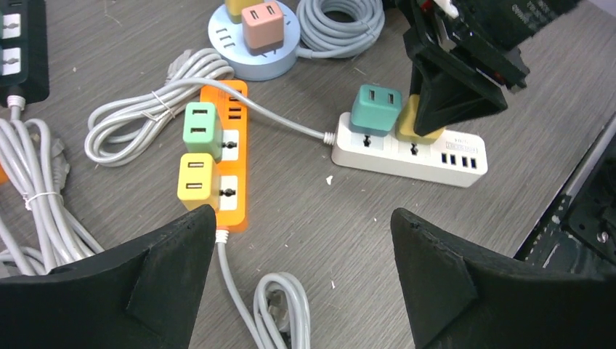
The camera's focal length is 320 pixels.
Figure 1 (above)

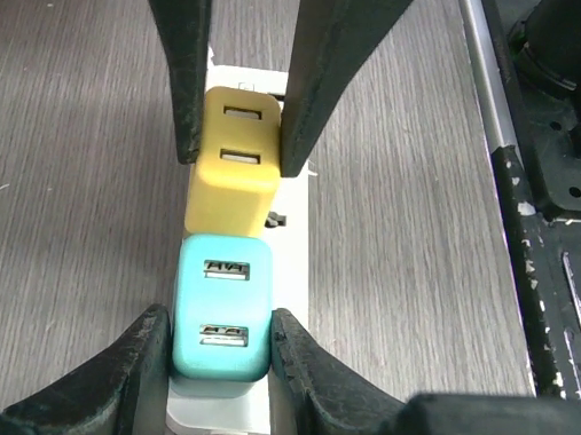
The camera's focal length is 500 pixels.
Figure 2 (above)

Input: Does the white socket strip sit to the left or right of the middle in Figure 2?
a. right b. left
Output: b. left
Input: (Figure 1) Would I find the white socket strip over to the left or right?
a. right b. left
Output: a. right
